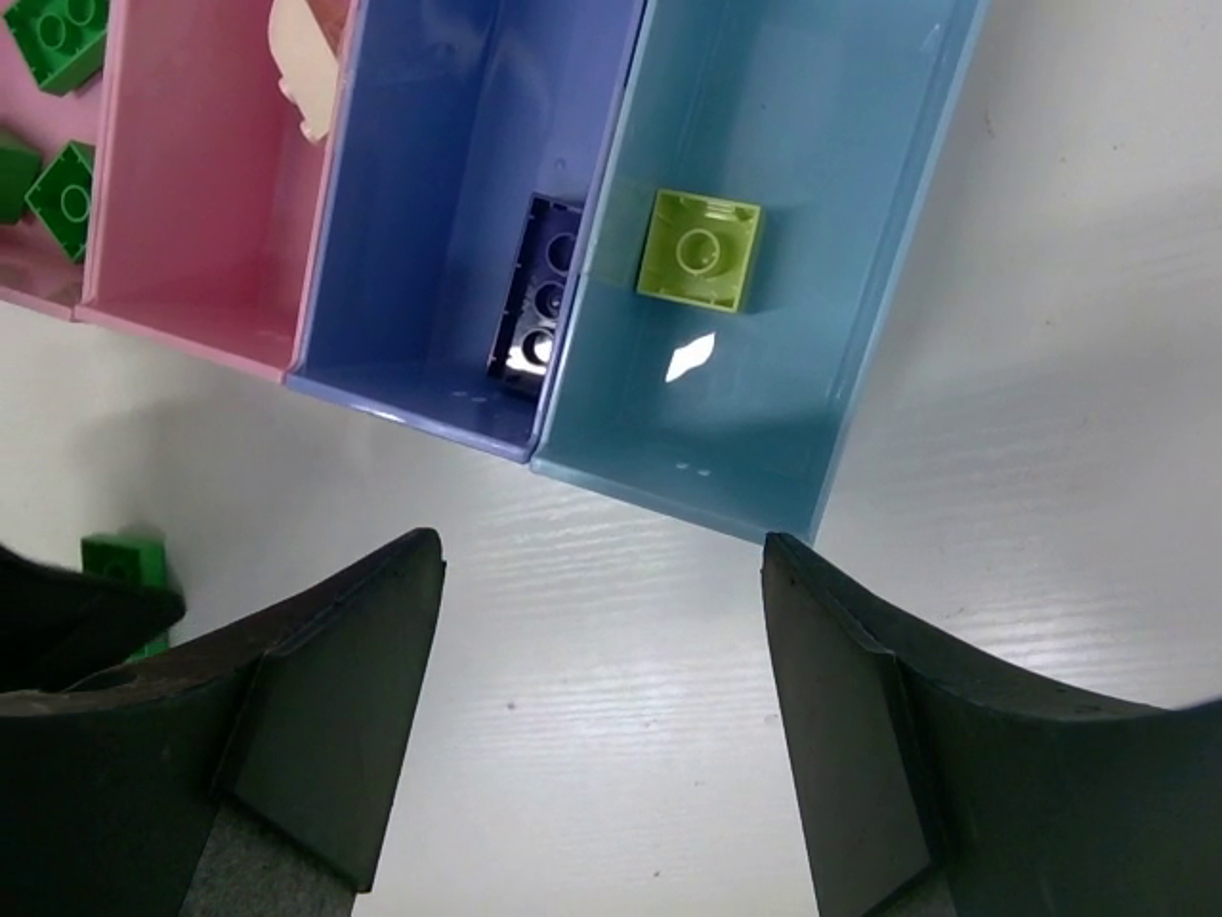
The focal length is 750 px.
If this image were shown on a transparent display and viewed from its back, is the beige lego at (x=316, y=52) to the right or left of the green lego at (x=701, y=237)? right
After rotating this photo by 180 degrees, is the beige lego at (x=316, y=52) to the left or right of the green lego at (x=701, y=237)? right
